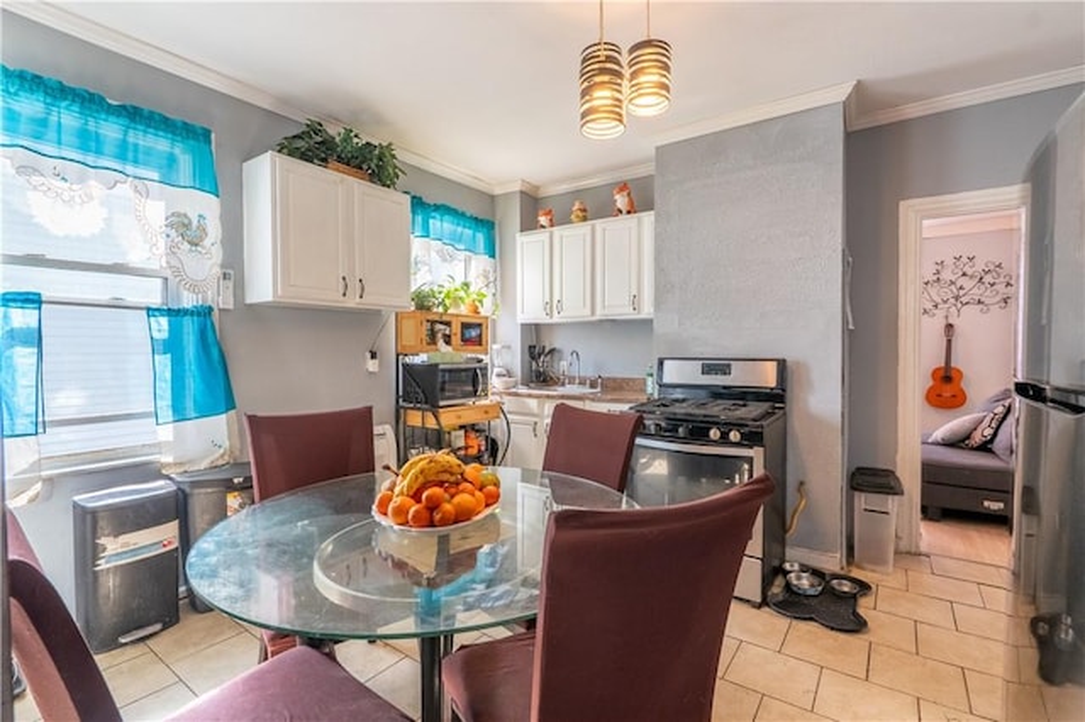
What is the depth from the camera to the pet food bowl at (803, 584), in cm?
258.4
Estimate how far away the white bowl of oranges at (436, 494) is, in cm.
144.3
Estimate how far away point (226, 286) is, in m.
2.713
